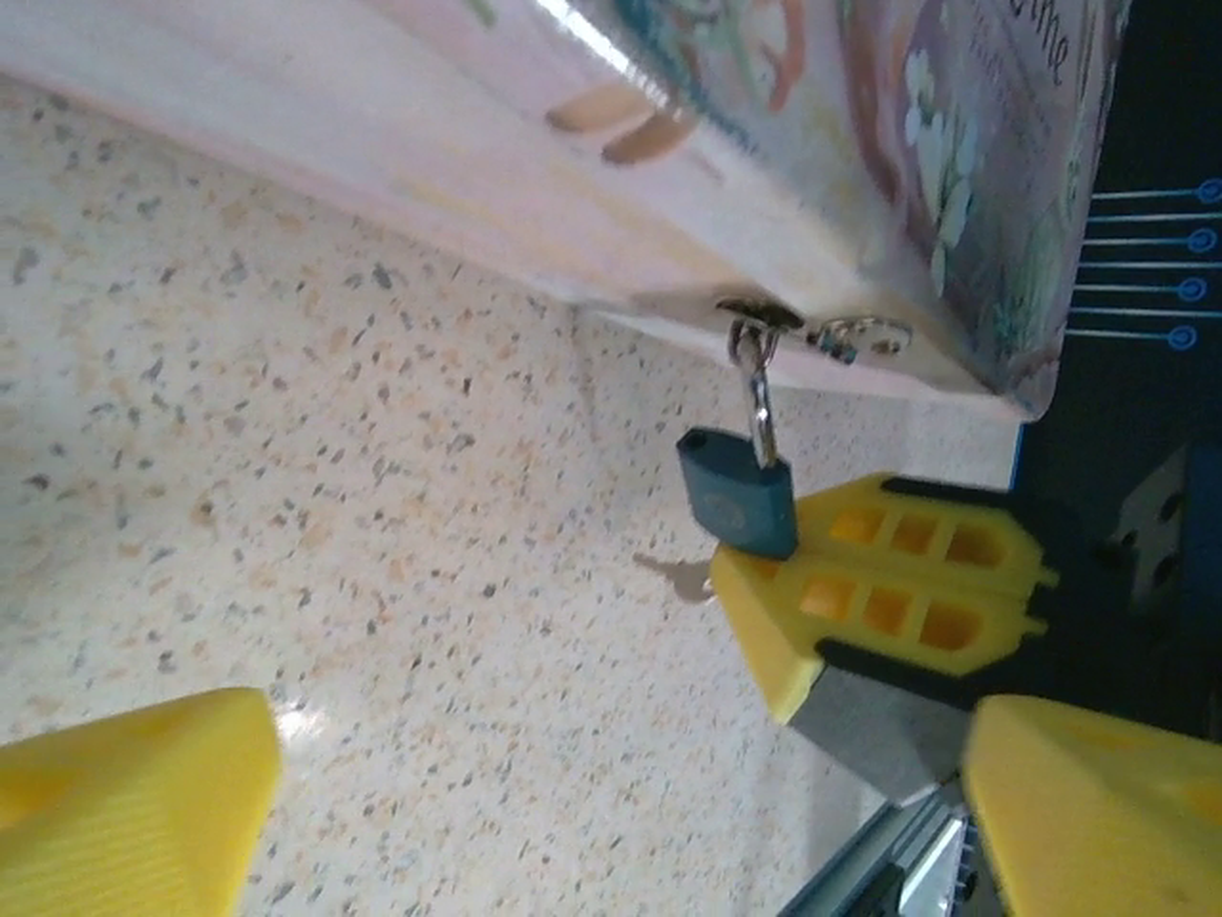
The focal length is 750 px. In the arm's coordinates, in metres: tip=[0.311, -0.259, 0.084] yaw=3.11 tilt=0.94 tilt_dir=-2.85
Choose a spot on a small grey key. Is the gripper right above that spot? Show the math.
Small grey key: pixel (673, 572)
Where the gripper would land: (311, 589)
Offset right in the image ≈ 0.117 m
Offset up in the image ≈ -0.031 m (as if seen from straight overhead; perspective puts the point's pixel above the landing spot)
Image right, in the arm's axes = (cos(yaw), sin(yaw)) = (cos(3.11), sin(3.11)) = (-1.000, 0.032)
Image up, in the arm's axes = (-sin(yaw), cos(yaw)) = (-0.032, -1.000)
Move = offset right * image right + offset up * image up = 0.117 * (-1.000, 0.032) + (-0.031) * (-0.032, -1.000) = (-0.116, 0.035) m
Target = tip + move = (0.311, -0.259) + (-0.116, 0.035) = (0.195, -0.224) m
Length of the move = sqrt((-0.116)^2 + 0.035^2) = 0.121 m
Lined up (within 0.02 m)? 0.121 >= 0.02, so no
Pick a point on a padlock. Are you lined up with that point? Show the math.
Padlock: pixel (737, 491)
Where the gripper would land: (311, 589)
Offset right in the image ≈ 0.062 m
Offset up in the image ≈ 0.015 m
Image right, in the arm's axes = (cos(yaw), sin(yaw)) = (cos(3.11), sin(3.11)) = (-1.000, 0.032)
Image up, in the arm's axes = (-sin(yaw), cos(yaw)) = (-0.032, -1.000)
Move = offset right * image right + offset up * image up = 0.062 * (-1.000, 0.032) + 0.015 * (-0.032, -1.000) = (-0.062, -0.013) m
Target = tip + move = (0.311, -0.259) + (-0.062, -0.013) = (0.249, -0.272) m
Length of the move = sqrt((-0.062)^2 + (-0.013)^2) = 0.063 m
Lined up (within 0.02 m)? 0.063 >= 0.02, so no
